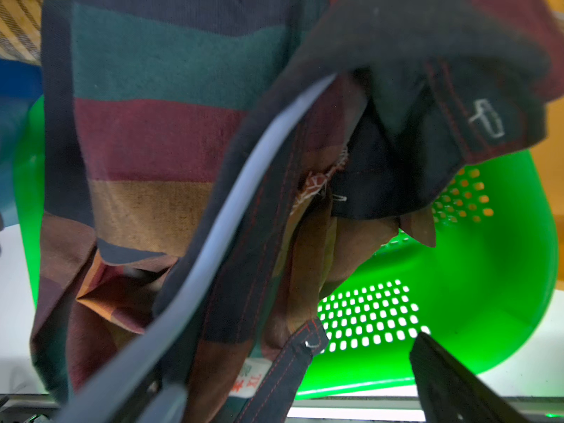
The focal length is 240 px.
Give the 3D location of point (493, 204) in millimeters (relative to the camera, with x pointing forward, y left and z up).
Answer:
(124, -115, 4)

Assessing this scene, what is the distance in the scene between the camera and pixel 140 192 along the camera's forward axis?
10.9 cm

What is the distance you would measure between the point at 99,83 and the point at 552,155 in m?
0.30

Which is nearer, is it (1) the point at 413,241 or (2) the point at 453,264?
(2) the point at 453,264

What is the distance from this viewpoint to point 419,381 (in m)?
0.08

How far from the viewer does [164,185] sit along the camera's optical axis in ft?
0.35

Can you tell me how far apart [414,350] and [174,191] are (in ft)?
0.38

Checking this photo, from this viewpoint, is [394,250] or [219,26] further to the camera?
[394,250]

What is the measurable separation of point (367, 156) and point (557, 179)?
17.5 cm

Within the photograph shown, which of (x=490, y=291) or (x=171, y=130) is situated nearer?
(x=171, y=130)

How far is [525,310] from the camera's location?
4.49 inches

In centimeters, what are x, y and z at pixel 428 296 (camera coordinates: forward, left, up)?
(16.4, -10.4, -5.7)

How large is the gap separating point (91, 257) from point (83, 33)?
0.17m

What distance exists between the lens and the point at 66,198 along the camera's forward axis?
20.6cm

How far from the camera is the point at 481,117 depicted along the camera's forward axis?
7.1 cm

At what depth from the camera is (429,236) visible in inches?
6.09

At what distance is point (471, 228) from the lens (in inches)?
5.51
